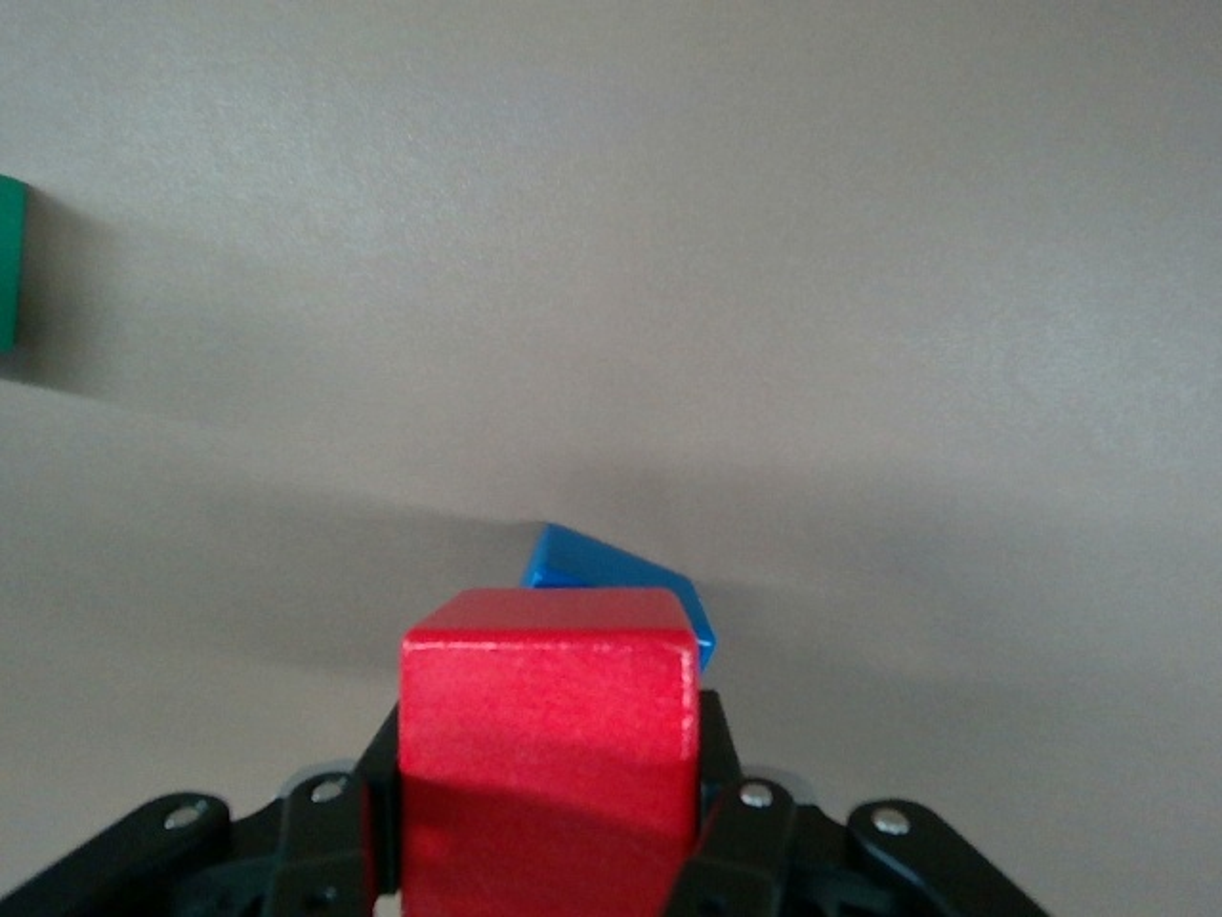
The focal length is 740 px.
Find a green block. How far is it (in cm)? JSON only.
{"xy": [10, 291], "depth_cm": 21.5}
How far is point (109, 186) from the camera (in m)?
0.21
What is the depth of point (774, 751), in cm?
24.6
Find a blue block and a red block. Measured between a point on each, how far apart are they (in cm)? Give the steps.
Blue block: pixel (569, 558), depth ≈ 20.8 cm
Red block: pixel (548, 705), depth ≈ 12.2 cm
Offset across the image ≈ 1.3 cm
Depth offset = 20.8 − 12.2 = 8.6 cm
Distance = √(offset across the image² + depth offset²) = √(1.3² + 8.6²) = 8.7 cm
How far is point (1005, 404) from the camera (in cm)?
22.9
